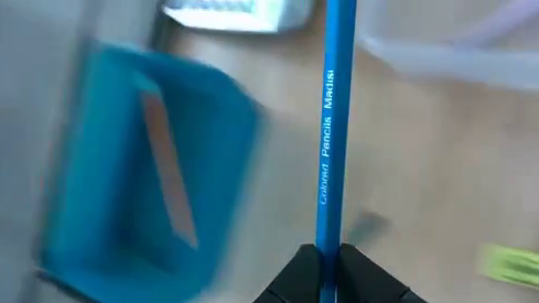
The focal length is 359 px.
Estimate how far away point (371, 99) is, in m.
0.253
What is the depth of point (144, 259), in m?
0.336
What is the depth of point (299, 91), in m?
0.274
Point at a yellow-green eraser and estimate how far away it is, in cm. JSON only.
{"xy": [531, 271], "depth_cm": 21.8}
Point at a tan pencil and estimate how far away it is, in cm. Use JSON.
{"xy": [167, 181], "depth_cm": 32.0}
